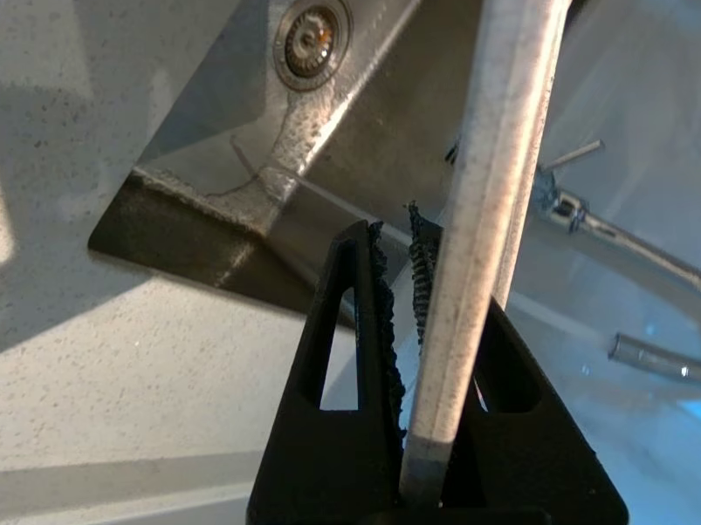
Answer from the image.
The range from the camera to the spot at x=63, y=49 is 25.5 cm.
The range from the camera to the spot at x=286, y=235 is 74.5 cm.
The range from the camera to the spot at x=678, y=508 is 59.5 cm.
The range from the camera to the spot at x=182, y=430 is 49.4 cm.
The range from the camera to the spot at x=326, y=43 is 67.5 cm.
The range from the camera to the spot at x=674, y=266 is 58.4 cm.
